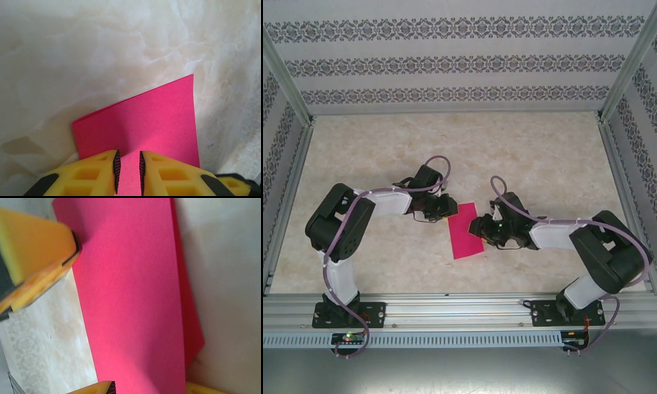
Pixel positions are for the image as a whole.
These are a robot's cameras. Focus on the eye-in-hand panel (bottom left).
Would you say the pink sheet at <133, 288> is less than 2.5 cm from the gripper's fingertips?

No.

